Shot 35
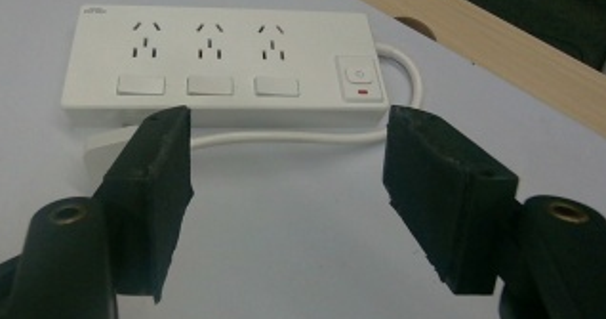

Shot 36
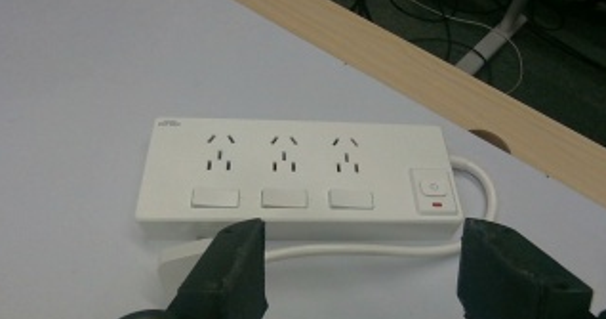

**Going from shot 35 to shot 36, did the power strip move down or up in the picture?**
down

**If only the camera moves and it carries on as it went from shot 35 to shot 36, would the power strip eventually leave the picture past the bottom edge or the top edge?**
the bottom edge

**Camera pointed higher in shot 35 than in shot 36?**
no

